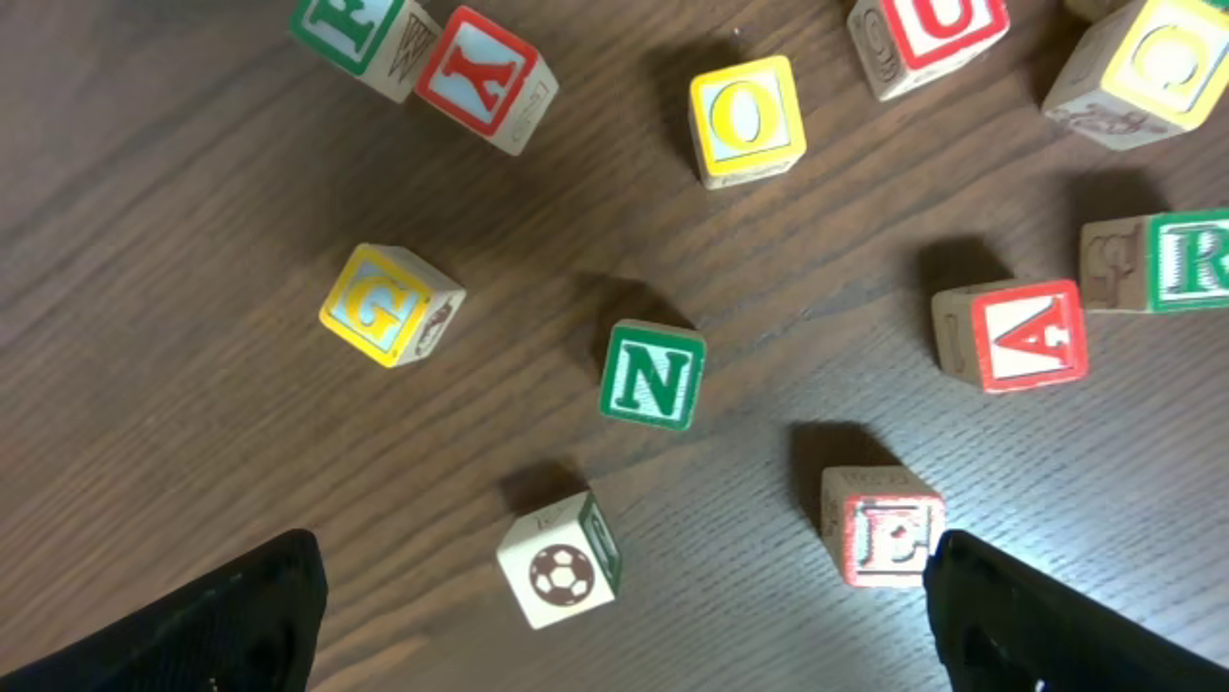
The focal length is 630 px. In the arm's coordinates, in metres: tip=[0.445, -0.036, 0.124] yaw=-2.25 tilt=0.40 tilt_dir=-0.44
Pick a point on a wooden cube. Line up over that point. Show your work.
Wooden cube: at (1009, 323)
Where the gripper would land: (647, 432)
Gap right in the image ≈ 0.106 m
Gap up in the image ≈ 0.036 m
Image right, in the arm's axes = (cos(yaw), sin(yaw)) = (cos(-2.25), sin(-2.25)) = (-0.628, -0.778)
Image up, in the arm's axes = (-sin(yaw), cos(yaw)) = (0.778, -0.628)
Move = gap right × image right + gap up × image up = 0.106 × (-0.628, -0.778) + 0.036 × (0.778, -0.628) = (-0.039, -0.105) m
New position = tip + move = (0.445, -0.036) + (-0.039, -0.105) = (0.406, -0.141) m
Distance to move = √((-0.039)² + (-0.105)²) = 0.112 m
Lined up before the move (within 0.02 m)? 0.112 ≥ 0.02, so no
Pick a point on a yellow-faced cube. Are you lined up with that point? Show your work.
Yellow-faced cube: at (749, 135)
Where the gripper would land: (647, 432)
Gap right in the image ≈ 0.029 m
Gap up in the image ≈ 0.090 m
Image right, in the arm's axes = (cos(yaw), sin(yaw)) = (cos(-2.25), sin(-2.25)) = (-0.628, -0.778)
Image up, in the arm's axes = (-sin(yaw), cos(yaw)) = (0.778, -0.628)
Move = gap right × image right + gap up × image up = 0.029 × (-0.628, -0.778) + 0.090 × (0.778, -0.628) = (0.052, -0.079) m
New position = tip + move = (0.445, -0.036) + (0.052, -0.079) = (0.497, -0.115) m
Distance to move = √(0.052² + (-0.079)²) = 0.095 m
Lined up (within 0.02 m)? 0.095 ≥ 0.02, so no
